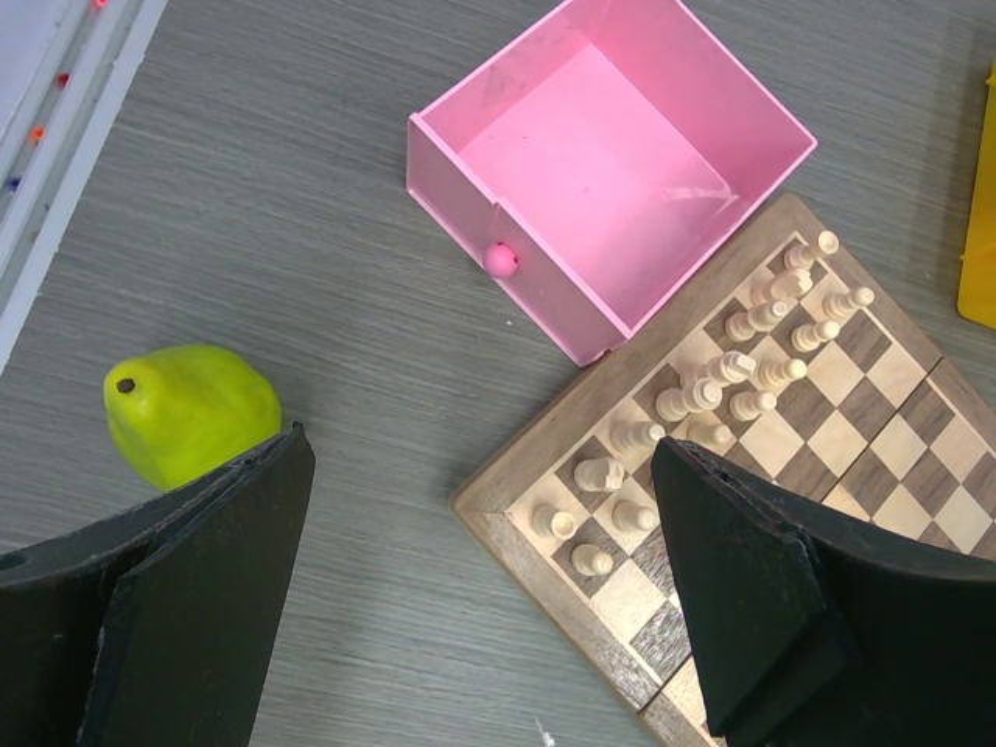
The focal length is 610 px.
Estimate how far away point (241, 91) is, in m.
0.349
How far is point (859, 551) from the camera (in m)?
0.077
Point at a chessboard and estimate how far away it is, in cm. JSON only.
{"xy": [883, 436], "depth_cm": 35.8}
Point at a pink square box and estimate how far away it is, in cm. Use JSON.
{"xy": [599, 156], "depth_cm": 38.0}
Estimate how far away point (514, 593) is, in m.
0.328
